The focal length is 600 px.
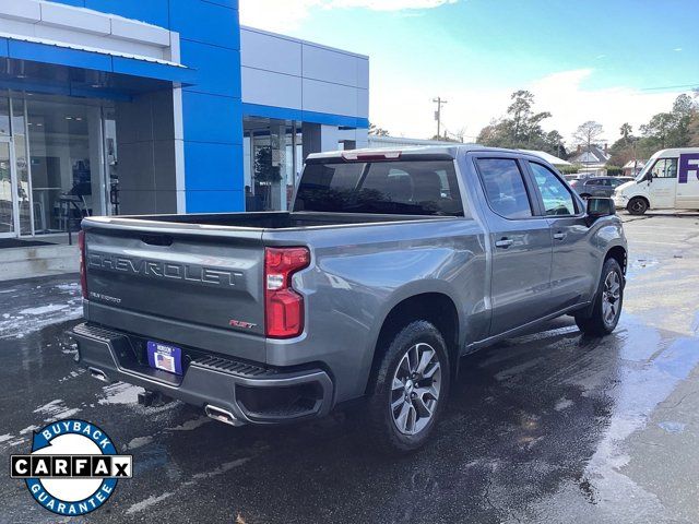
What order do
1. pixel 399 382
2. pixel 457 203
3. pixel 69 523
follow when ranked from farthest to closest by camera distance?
pixel 457 203 → pixel 399 382 → pixel 69 523

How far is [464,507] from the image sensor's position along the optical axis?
3238mm

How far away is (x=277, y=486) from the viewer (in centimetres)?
344

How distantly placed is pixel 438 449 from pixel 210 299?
1803 millimetres

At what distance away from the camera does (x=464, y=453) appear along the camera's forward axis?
3.86 m

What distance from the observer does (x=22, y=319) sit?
7348 mm

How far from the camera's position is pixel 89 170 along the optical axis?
1677cm

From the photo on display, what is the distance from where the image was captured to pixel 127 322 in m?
3.72

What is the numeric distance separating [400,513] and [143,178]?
12472 millimetres

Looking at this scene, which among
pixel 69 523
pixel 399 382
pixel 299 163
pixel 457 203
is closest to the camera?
pixel 69 523

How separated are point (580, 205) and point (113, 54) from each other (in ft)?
29.5

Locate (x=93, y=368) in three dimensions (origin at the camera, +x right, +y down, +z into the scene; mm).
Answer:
(-1628, 677, 3840)

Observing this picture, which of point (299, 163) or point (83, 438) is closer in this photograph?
point (83, 438)

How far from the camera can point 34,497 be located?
10.8 ft

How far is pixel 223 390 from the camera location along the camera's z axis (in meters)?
3.08

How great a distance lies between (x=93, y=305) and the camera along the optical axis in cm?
399

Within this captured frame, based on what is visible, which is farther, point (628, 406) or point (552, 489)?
point (628, 406)

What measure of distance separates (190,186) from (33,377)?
351 inches

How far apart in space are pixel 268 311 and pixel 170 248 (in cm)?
80

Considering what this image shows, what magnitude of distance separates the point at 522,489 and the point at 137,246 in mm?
2649

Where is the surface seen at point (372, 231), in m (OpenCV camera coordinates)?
(0.14, -0.17, 3.48)

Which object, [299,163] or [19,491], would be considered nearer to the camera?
[19,491]

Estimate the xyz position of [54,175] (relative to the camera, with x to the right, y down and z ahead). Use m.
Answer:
(-7.82, -2.30, 15.98)
